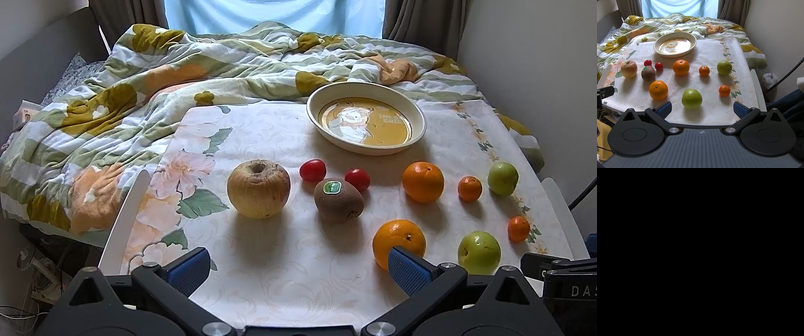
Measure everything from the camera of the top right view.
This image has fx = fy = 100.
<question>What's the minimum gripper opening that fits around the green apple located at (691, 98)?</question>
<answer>Roughly 52 mm.</answer>
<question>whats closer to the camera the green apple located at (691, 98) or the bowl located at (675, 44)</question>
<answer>I'd say the green apple.</answer>
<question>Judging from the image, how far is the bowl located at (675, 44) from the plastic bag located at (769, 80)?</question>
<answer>Around 770 mm.</answer>
